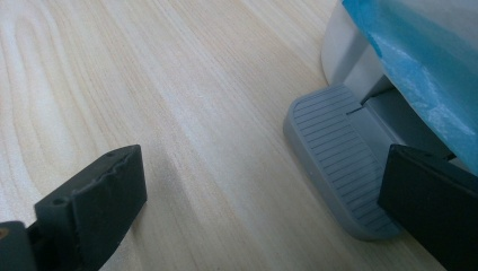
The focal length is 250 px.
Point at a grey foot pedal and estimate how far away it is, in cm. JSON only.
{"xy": [344, 166], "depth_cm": 10.0}
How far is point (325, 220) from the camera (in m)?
0.103
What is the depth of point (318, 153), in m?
0.102
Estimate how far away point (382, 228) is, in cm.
8.8
